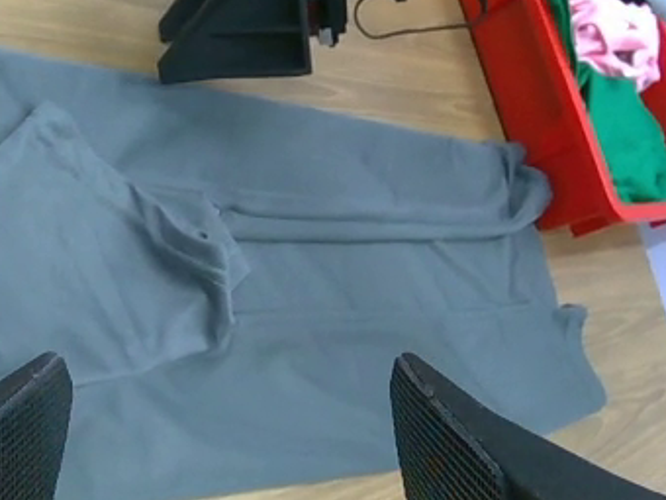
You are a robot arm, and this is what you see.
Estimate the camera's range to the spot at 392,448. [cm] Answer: Approx. 48.2 cm
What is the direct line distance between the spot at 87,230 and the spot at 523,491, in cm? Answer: Approx. 33.1 cm
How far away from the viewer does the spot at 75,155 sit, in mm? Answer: Approx. 383 mm
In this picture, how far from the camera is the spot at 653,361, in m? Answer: Approx. 0.776 m
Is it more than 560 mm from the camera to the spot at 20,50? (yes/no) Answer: No
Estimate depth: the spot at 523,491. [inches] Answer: Approx. 3.2 in
